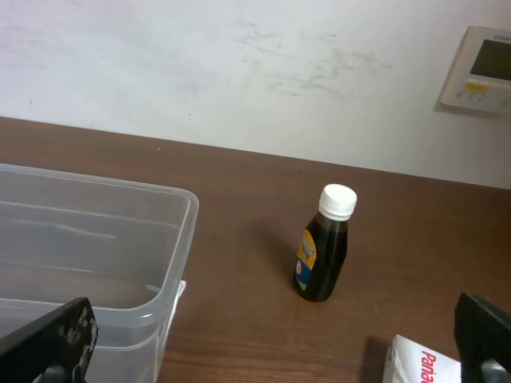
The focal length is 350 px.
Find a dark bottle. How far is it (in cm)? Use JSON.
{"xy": [320, 260], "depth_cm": 31.3}
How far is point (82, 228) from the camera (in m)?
0.292
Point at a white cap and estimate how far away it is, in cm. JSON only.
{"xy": [340, 197], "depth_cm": 29.4}
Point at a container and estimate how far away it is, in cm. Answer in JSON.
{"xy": [44, 237], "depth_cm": 29.6}
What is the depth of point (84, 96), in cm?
58.2
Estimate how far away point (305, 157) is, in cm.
65.7
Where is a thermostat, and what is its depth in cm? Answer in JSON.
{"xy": [497, 56], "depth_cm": 57.5}
